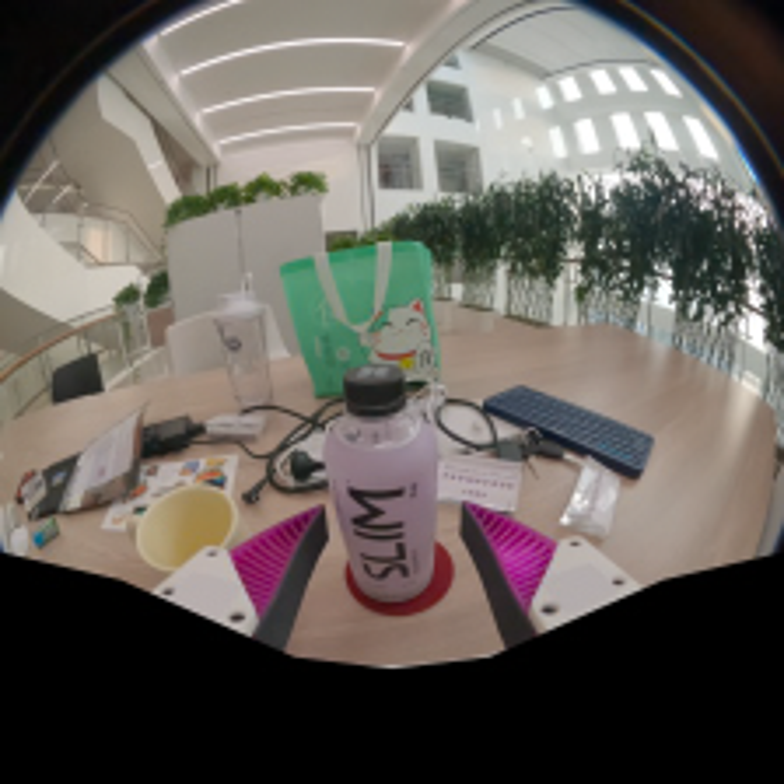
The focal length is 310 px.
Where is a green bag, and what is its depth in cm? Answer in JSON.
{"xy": [362, 299], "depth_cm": 48.5}
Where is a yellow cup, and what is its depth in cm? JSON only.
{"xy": [183, 526], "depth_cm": 18.7}
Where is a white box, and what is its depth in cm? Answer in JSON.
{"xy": [236, 425], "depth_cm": 43.5}
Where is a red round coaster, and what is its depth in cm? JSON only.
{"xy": [351, 589], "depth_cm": 20.3}
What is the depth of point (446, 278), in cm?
341.8
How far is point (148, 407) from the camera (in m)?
0.56
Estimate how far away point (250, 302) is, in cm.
45.2
